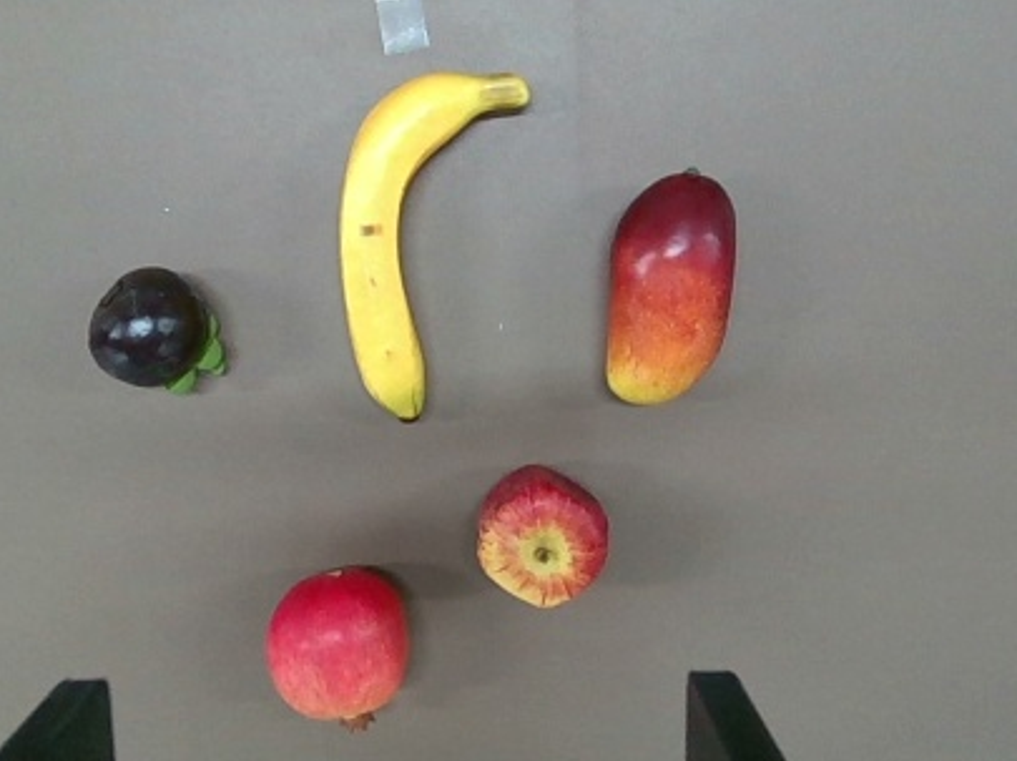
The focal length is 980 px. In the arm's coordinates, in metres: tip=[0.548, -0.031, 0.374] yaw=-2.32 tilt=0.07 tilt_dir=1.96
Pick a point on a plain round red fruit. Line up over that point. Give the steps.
Plain round red fruit: at (340, 631)
Going straight down, the gripper lands at: (468, 340)
Gap right in the picture ≈ -0.067 m
Gap up in the picture ≈ -0.142 m
Picture right, in the arm's axes = (cos(yaw), sin(yaw)) = (cos(-2.32), sin(-2.32)) = (-0.681, -0.732)
Picture up, in the arm's axes = (-sin(yaw), cos(yaw)) = (0.732, -0.681)
Move = gap right * picture right + gap up * picture up = -0.067 * (-0.681, -0.732) + (-0.142) * (0.732, -0.681) = (-0.058, 0.146) m
Target = tip + move = (0.548, -0.031) + (-0.058, 0.146) = (0.490, 0.115) m
Length of the move = sqrt((-0.058)^2 + 0.146^2) = 0.157 m
Already lined up (within 0.02 m)? 0.157 >= 0.02, so no
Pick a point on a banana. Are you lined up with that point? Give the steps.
Banana: at (428, 106)
Going straight down, the gripper lands at: (468, 340)
Gap right in the picture ≈ -0.017 m
Gap up in the picture ≈ 0.124 m
Picture right, in the arm's axes = (cos(yaw), sin(yaw)) = (cos(-2.32), sin(-2.32)) = (-0.681, -0.732)
Picture up, in the arm's axes = (-sin(yaw), cos(yaw)) = (0.732, -0.681)
Move = gap right * picture right + gap up * picture up = -0.017 * (-0.681, -0.732) + 0.124 * (0.732, -0.681) = (0.102, -0.072) m
Target = tip + move = (0.548, -0.031) + (0.102, -0.072) = (0.650, -0.103) m
Length of the move = sqrt(0.102^2 + (-0.072)^2) = 0.125 m
Lined up (within 0.02 m)? 0.125 >= 0.02, so no
